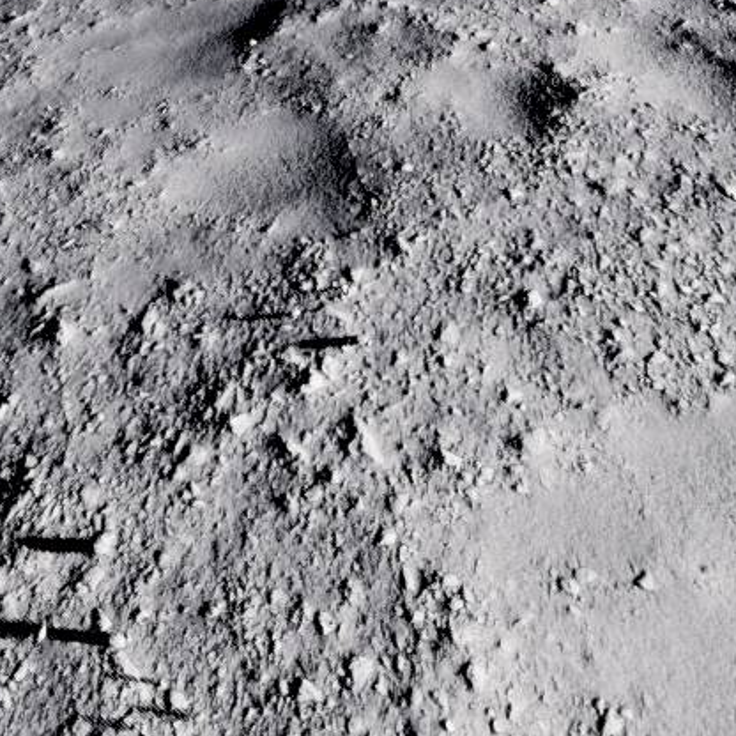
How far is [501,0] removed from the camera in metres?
3.72

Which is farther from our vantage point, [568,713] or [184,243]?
[184,243]

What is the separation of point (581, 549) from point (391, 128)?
2.20 m

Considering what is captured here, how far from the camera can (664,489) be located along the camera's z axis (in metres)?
1.78

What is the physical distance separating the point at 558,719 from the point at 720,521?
2.49 ft

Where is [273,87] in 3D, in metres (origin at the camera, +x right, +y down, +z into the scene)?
(-0.55, -1.57, 3.22)

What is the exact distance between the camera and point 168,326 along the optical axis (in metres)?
2.18

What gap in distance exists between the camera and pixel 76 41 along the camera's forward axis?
12.3 feet

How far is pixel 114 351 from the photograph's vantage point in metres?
2.10

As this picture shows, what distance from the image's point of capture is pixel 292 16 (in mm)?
3737

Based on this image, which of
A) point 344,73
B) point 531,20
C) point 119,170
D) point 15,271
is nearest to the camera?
point 15,271

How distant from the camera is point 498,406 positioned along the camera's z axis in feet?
6.37

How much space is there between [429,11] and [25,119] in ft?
8.23

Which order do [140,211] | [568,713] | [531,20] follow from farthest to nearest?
[531,20] → [140,211] → [568,713]

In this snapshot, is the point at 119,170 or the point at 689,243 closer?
the point at 689,243

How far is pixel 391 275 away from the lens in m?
2.32

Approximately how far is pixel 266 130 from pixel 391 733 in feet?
8.99

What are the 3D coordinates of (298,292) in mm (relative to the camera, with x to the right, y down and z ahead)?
(-290, -298, 2271)

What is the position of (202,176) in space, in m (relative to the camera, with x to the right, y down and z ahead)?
(-0.82, -0.94, 2.76)

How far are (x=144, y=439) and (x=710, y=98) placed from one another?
3.12 metres

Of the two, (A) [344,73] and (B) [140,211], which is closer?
(B) [140,211]

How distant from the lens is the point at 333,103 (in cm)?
310

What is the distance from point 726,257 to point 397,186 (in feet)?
4.41
